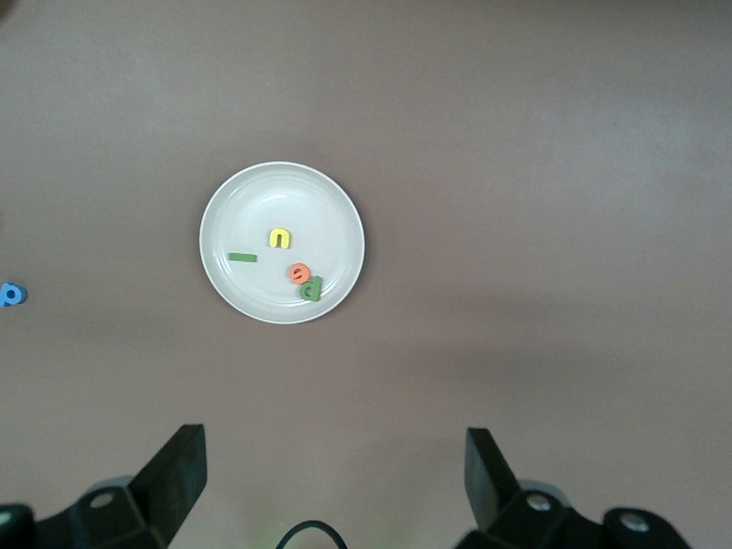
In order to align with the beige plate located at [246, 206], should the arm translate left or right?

Left.

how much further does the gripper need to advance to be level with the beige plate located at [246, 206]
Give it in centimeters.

39.3 centimeters.

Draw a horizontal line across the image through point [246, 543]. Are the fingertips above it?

Yes.

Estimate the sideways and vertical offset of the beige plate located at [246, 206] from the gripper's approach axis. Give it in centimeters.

Left by 13.5 centimeters, up by 10.1 centimeters.

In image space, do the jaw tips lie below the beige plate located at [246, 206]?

Yes.

